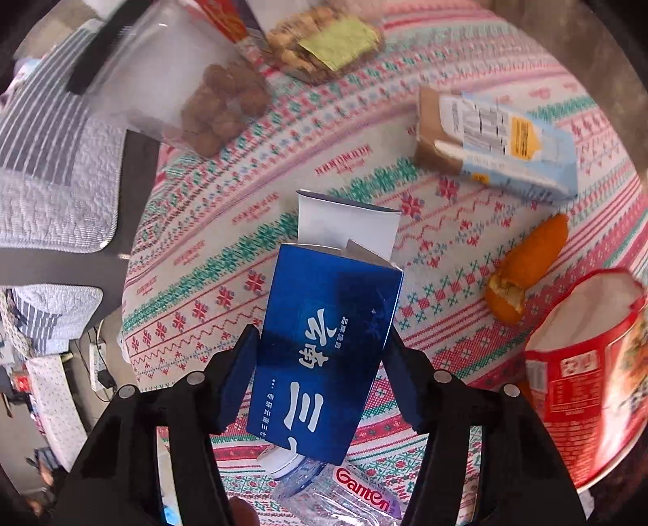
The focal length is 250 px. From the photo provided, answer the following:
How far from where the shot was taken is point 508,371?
0.384 feet

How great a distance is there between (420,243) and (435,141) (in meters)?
0.062

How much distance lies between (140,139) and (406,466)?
0.717 metres

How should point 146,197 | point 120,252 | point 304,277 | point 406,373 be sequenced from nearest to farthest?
1. point 406,373
2. point 304,277
3. point 120,252
4. point 146,197

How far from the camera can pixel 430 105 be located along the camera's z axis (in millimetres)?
114

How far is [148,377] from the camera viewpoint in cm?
19.2

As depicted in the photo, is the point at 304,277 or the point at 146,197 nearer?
the point at 304,277

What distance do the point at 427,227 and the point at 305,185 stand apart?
8.4cm

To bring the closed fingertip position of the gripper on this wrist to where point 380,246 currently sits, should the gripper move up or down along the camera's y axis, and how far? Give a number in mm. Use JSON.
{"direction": "up", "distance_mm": 46}

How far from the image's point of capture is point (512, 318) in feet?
0.363

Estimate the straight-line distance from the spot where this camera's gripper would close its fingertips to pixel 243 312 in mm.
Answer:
64

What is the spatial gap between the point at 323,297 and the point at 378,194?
0.081 m

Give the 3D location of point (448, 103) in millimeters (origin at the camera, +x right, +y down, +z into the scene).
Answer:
(78, -100, 112)

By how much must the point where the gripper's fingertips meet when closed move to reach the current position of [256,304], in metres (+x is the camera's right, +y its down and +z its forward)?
(-0.042, -0.010, 0.034)

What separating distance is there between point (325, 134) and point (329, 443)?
19.2 centimetres

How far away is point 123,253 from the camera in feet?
1.091

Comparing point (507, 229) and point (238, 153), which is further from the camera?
point (238, 153)

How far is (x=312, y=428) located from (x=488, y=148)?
18.1cm

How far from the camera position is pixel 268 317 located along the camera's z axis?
11.4cm

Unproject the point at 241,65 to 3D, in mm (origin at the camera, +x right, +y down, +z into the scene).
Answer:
(-57, -148, 132)

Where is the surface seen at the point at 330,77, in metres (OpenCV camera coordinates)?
(0.010, -0.156, 0.161)

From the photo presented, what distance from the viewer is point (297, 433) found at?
4.14 inches

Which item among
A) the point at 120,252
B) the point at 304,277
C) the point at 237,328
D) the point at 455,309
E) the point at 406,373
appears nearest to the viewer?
the point at 406,373

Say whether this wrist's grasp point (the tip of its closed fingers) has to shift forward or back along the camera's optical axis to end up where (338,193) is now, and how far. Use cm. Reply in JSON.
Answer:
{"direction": "forward", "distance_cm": 2.5}

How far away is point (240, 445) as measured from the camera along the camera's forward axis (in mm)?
160

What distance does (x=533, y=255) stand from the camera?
102 mm
